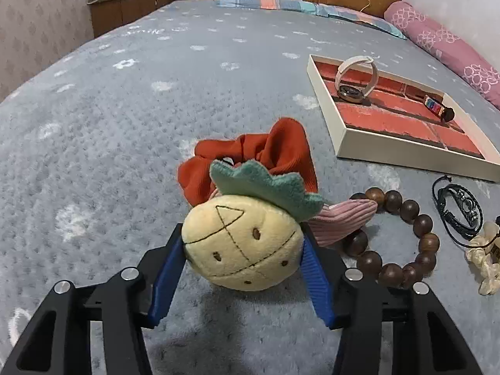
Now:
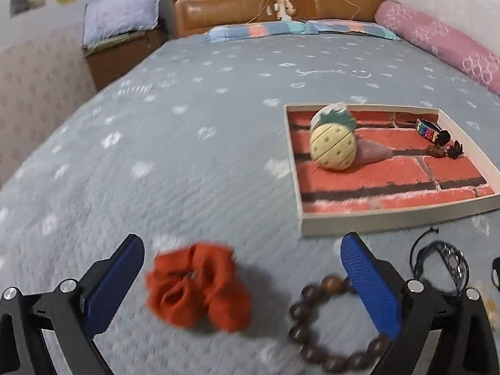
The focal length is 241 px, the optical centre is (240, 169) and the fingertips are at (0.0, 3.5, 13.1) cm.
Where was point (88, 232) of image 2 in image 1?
[97, 135]
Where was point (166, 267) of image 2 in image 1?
[214, 149]
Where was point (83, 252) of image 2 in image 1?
[89, 154]
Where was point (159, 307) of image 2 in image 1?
[207, 194]
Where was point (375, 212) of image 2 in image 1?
[406, 141]
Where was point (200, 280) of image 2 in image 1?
[267, 156]
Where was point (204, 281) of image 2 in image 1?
[270, 158]
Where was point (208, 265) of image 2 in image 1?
[277, 139]
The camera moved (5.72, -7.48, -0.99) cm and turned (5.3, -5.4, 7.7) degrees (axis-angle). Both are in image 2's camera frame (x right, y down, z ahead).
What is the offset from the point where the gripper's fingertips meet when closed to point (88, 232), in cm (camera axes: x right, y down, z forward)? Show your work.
Same point in image 1: (97, 135)
Lens distortion: too large to triangulate
Depth by eye ≈ 24.9 cm
Right of the camera ≈ -19.1 cm
Down from the camera ≈ 8.0 cm
From the fingertips = (right, down, depth) − fingertips = (-19.1, 8.0, 24.9) − (0.0, 3.5, 13.1) = (-19.1, 4.5, 11.8) cm
Would the fingertips close on that exact spot? no
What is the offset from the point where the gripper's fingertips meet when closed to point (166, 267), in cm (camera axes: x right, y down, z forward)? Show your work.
Same point in image 1: (214, 149)
Lens distortion: too large to triangulate
Depth by eye ≈ 17.6 cm
Right of the camera ≈ -6.0 cm
Down from the camera ≈ 7.9 cm
From the fingertips = (right, down, depth) − fingertips = (-6.0, 7.9, 17.6) − (0.0, 3.5, 13.1) = (-6.0, 4.4, 4.5) cm
Would the fingertips close on that exact spot? no
